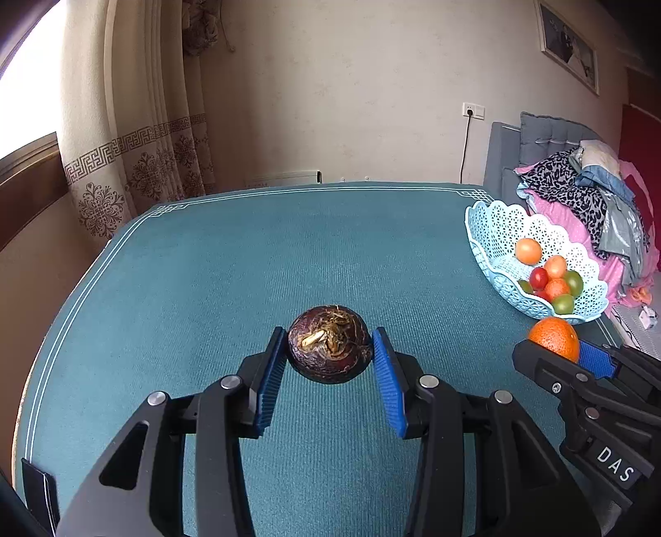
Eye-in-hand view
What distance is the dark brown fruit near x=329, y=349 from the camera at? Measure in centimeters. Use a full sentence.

Seen from the camera, the dark brown fruit near x=329, y=349 lies at a depth of 10.6 centimeters.

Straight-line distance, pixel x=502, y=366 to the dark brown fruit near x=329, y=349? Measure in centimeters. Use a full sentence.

Going straight from pixel x=502, y=366 to the dark brown fruit near x=329, y=349 covers 17.9 centimeters.

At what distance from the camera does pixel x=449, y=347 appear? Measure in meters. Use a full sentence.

Pixel x=449, y=347 has a depth from the camera of 0.200 meters.

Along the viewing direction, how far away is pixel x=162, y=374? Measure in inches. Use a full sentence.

Seen from the camera, pixel x=162, y=374 lies at a depth of 7.0 inches.

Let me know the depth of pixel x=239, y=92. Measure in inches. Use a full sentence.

Measured from the camera, pixel x=239, y=92 is 39.9 inches away.

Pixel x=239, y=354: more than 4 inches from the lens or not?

yes

